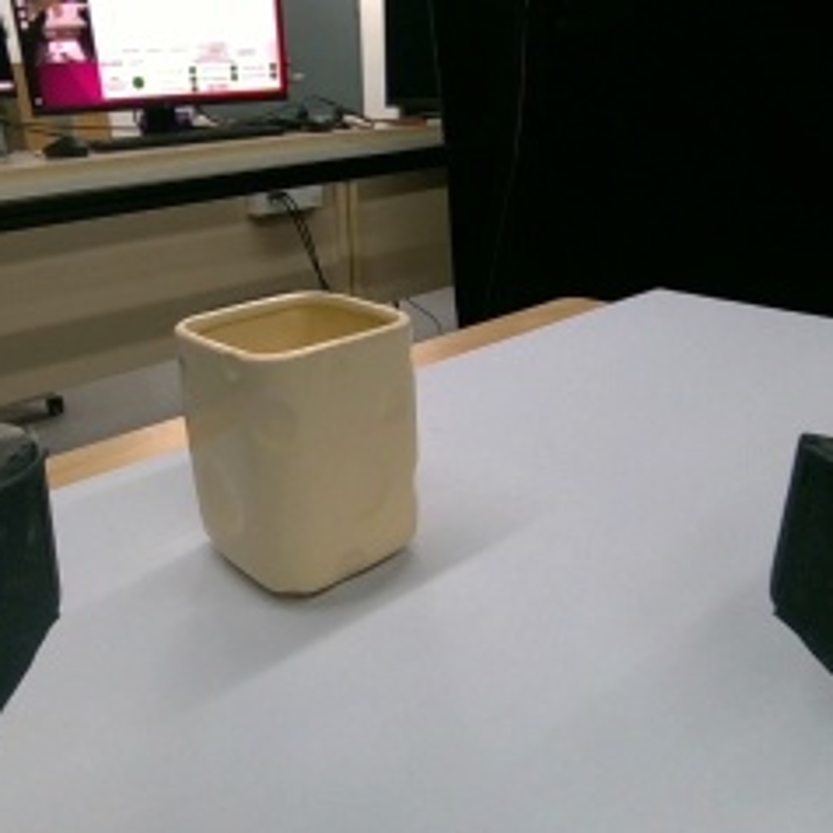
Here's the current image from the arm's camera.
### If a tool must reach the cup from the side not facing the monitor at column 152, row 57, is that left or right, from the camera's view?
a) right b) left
a

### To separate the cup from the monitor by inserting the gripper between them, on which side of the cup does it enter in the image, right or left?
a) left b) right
a

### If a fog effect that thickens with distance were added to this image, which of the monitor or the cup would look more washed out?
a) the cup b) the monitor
b

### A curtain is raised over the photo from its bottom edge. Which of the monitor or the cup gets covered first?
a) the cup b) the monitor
a

